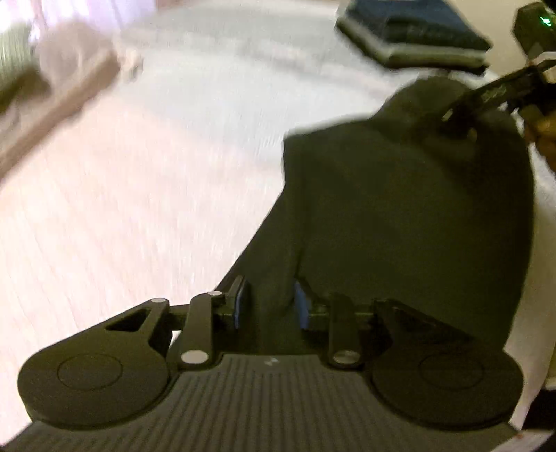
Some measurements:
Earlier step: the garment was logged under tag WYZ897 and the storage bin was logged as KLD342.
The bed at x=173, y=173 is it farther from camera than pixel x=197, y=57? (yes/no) no
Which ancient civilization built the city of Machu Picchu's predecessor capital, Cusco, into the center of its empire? The Inca made Cusco the center of their empire.
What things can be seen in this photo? A dark garment on a white surface, some folded dark cloth, a black gripper at the bottom and another gripper at the upper right.
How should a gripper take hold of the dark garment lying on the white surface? Pinch an edge and lift gently.
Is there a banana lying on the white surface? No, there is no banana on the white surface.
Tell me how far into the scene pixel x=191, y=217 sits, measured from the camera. approximately 22.0 cm
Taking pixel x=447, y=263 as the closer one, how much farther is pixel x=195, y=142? approximately 12.4 cm
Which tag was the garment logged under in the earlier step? WYZ897
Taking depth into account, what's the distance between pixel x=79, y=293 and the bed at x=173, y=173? approximately 15.5 cm
